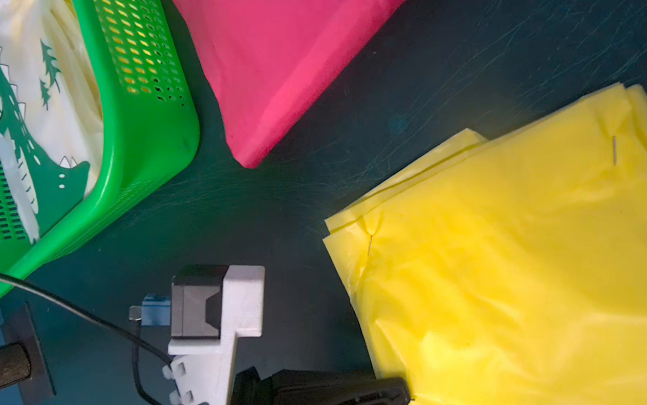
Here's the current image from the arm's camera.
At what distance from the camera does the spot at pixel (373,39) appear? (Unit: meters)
The camera is separated from the spot at pixel (373,39) by 0.244 meters.
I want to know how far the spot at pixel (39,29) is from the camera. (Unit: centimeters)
The z-distance from the camera to the spot at pixel (39,29) is 32.6 centimeters.
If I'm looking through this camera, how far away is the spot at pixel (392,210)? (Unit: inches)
In this image, the depth of the spot at pixel (392,210) is roughly 9.4 inches.
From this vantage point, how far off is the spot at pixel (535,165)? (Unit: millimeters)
The spot at pixel (535,165) has a depth from the camera of 194 millimeters.
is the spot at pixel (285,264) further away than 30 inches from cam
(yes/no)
No
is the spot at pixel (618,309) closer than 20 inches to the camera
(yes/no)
Yes
